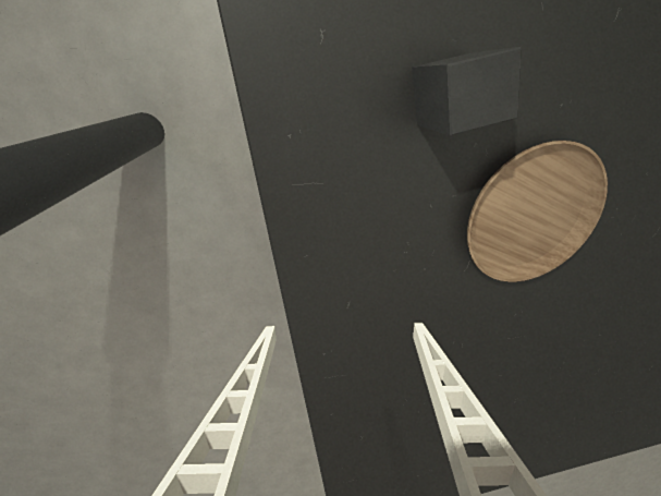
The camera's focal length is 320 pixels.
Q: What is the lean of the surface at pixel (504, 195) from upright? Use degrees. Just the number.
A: 90
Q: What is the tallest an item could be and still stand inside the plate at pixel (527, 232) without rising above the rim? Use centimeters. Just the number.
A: 1.3
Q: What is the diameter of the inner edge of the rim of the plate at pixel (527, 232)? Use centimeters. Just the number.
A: 17.6
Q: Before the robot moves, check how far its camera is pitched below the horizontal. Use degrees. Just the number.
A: 61
